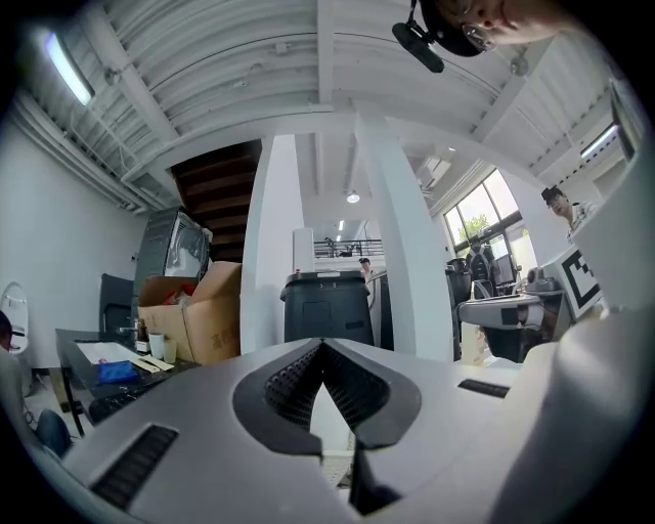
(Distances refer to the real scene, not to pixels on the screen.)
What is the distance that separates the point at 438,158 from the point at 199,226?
24.407 ft

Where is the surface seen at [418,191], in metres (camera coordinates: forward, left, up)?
(0.755, -0.524, 0.396)

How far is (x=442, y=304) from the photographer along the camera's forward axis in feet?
1.95

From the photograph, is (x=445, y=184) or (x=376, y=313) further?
(x=445, y=184)

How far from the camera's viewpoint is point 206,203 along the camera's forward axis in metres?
1.81

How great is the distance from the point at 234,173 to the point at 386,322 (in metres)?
2.28

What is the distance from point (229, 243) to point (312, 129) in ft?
6.22

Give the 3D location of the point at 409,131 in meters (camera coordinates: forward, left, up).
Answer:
(1.187, -0.867, 1.340)

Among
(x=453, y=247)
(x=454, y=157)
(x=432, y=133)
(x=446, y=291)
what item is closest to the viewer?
(x=446, y=291)

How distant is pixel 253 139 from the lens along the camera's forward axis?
1.22 meters

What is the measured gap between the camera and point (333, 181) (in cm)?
647.2

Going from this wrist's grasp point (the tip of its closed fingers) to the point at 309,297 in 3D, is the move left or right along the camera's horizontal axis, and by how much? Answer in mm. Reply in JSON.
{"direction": "left", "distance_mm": 103}

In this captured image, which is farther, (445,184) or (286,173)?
(445,184)

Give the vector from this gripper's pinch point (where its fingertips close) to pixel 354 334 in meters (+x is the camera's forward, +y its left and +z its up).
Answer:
(0.751, -0.165, -0.380)

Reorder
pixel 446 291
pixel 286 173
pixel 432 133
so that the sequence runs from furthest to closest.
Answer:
pixel 286 173
pixel 432 133
pixel 446 291

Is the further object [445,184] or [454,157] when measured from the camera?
[445,184]

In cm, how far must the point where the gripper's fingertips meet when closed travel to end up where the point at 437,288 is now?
71.9

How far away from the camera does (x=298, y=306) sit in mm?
892

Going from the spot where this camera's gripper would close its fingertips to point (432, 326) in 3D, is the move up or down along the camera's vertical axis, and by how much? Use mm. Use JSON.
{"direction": "down", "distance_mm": 235}

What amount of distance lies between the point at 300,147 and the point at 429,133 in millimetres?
5170

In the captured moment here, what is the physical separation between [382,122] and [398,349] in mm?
1624

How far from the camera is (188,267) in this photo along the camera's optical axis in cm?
117.5

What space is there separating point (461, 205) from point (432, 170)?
203.3 centimetres

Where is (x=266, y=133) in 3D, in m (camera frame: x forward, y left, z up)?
(1.180, 0.567, 1.236)

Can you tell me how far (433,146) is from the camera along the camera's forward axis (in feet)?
13.74

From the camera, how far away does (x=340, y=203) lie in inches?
274.19

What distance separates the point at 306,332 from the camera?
33.25 inches
